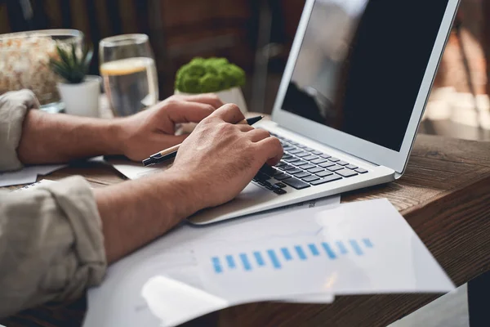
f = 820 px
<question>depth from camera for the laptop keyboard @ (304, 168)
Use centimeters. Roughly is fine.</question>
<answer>94 centimeters</answer>
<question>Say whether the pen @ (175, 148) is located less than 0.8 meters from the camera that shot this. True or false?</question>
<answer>false</answer>
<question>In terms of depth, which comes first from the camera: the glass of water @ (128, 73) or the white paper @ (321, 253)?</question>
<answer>the white paper</answer>
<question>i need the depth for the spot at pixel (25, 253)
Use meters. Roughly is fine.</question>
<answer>0.75 meters</answer>
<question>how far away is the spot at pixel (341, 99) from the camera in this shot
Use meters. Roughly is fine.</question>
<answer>1.03 meters</answer>
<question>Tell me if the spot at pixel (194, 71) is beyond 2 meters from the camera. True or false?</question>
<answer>false</answer>
